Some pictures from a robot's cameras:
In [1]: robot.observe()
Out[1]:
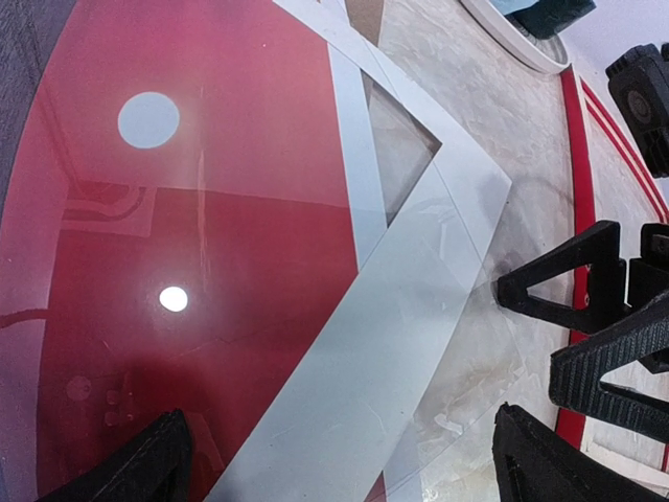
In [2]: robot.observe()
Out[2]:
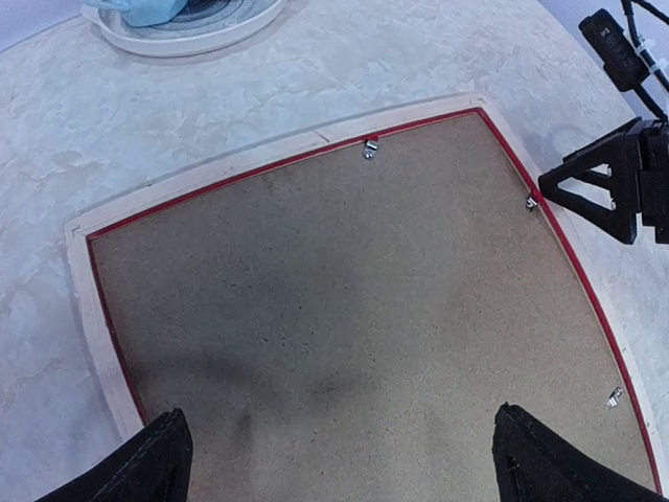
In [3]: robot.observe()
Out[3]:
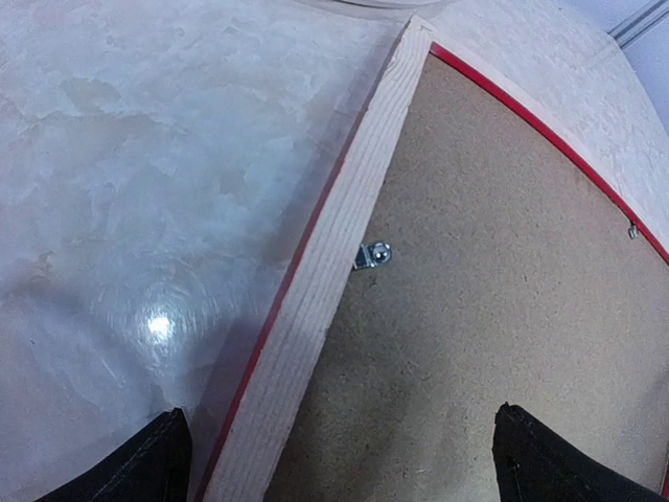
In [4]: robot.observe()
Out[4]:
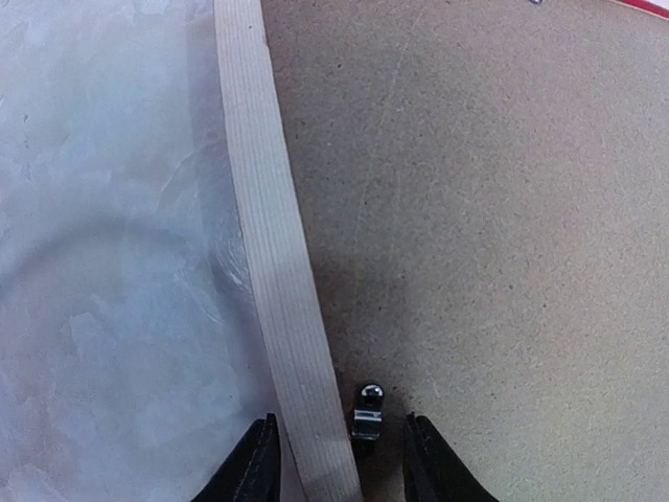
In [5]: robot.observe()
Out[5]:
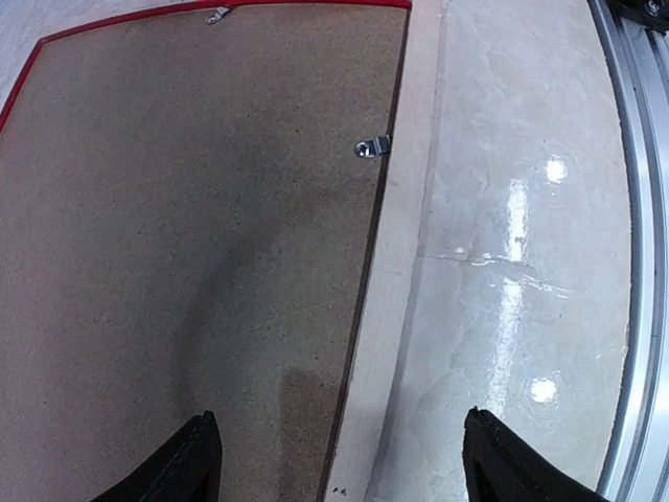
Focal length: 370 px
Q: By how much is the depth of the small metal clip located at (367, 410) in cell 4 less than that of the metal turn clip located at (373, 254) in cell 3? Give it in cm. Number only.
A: 2.4
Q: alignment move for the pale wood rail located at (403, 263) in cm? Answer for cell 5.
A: right: 2.6 / up: 1.9
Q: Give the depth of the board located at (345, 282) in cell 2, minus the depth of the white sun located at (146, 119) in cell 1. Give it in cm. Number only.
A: 9.0
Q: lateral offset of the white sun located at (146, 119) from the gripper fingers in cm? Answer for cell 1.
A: left: 7.1
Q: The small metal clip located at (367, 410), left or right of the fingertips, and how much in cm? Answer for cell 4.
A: right: 0.8
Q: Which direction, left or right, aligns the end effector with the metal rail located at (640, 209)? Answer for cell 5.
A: right
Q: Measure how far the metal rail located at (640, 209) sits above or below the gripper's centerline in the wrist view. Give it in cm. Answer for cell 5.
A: up: 4.3
